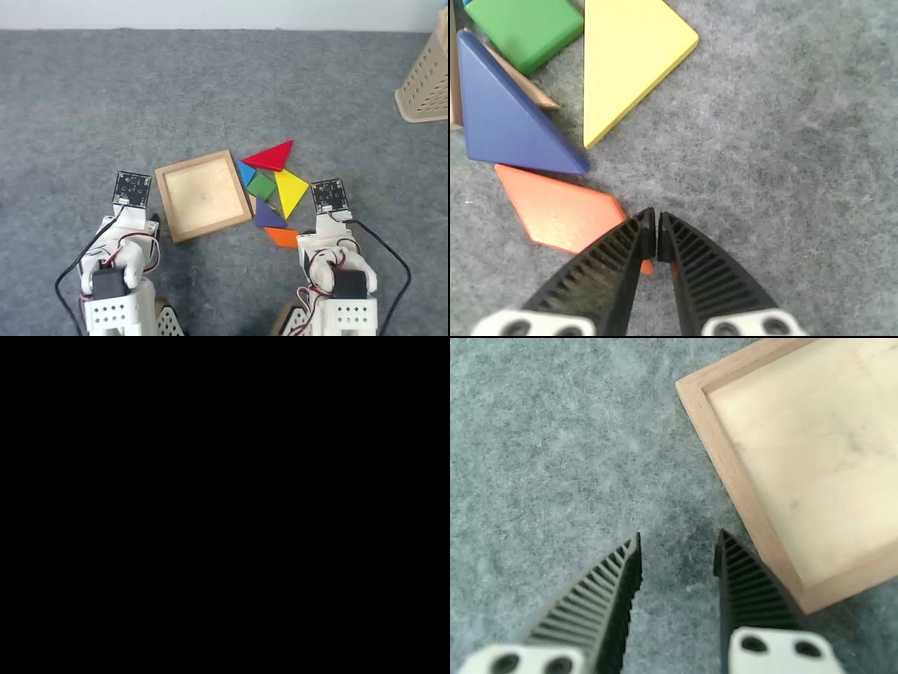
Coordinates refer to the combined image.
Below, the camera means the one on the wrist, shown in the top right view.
In three-dimensional space, how far apart are the point at x=684, y=200 and the indigo triangle at x=505, y=119? Reply in plain English.
Looks like 0.081 meters.
what depth is the yellow triangle at x=626, y=62 at
Reply in plain English.
Looks like 0.141 meters.
distance from camera to the indigo triangle at x=505, y=119? Reply in plain English.
Estimated at 0.129 meters.
I want to know how far the orange parallelogram at x=562, y=213 is from the camera. Reply in plain English.
Estimated at 0.133 meters.
So how far away from us is the point at x=804, y=19 in this picture? Reply in plain English.
Roughly 0.145 meters from the viewpoint.
